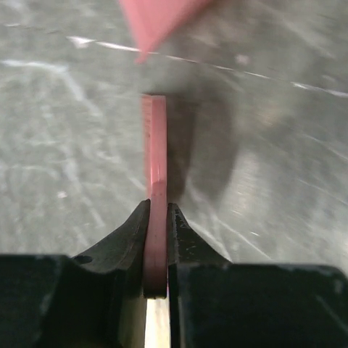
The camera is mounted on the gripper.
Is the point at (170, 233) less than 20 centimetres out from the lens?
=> Yes
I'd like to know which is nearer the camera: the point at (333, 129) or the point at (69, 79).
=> point at (333, 129)
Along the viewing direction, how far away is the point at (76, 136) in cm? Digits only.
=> 31.1
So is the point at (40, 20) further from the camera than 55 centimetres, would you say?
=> No
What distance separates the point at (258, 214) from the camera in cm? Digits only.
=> 24.0
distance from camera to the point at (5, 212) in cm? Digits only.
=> 42.0
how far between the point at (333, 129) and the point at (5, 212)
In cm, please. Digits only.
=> 43.5
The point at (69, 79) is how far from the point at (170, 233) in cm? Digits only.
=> 25.5
